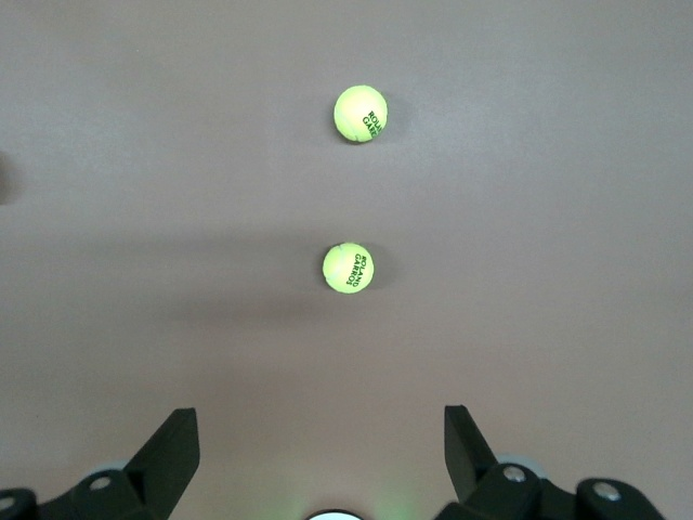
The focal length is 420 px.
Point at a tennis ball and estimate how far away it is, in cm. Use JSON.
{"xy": [360, 107], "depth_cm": 51.2}
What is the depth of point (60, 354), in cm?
64.8
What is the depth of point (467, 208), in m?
0.588
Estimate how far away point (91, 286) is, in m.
0.624
